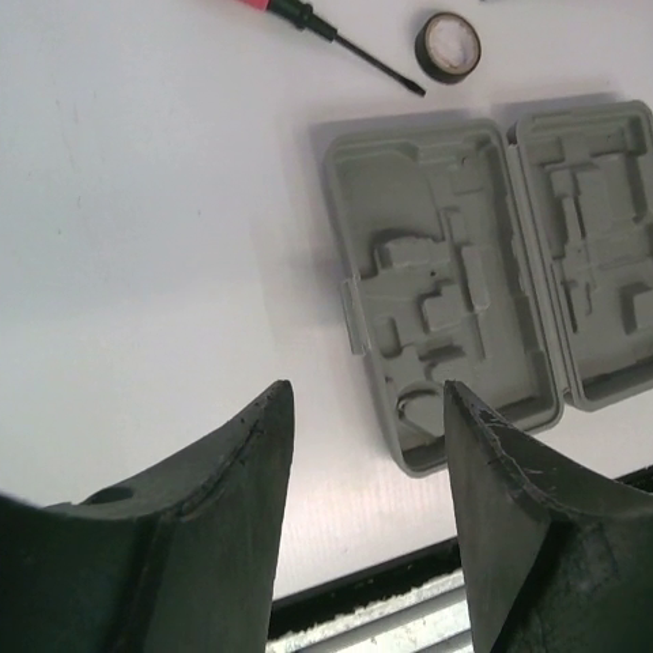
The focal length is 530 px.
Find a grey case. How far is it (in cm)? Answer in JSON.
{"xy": [517, 272], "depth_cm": 34.3}
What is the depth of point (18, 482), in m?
0.259
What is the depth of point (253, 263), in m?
0.301
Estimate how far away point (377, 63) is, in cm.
32.8
